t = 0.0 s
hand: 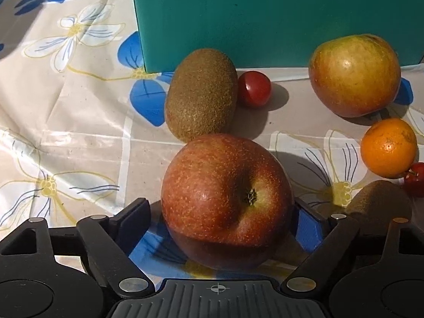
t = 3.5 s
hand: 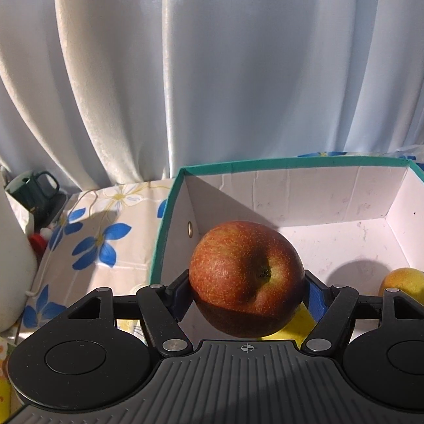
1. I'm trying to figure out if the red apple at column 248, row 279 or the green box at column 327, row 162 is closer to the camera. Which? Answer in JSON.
{"value": "red apple"}
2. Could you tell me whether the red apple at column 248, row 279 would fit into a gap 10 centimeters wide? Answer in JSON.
{"value": true}
